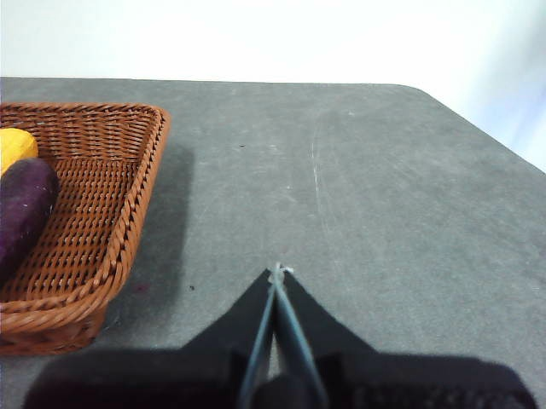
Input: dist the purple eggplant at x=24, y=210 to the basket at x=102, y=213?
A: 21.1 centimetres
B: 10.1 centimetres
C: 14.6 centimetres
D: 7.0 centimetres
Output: D
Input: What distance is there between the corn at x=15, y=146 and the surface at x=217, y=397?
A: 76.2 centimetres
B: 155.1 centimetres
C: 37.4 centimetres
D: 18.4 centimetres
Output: C
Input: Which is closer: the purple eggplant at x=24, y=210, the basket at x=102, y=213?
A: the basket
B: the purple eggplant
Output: B
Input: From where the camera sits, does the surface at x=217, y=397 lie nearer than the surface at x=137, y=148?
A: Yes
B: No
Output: A
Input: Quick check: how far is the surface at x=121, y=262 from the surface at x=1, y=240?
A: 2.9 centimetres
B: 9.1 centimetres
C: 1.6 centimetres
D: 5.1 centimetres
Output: B
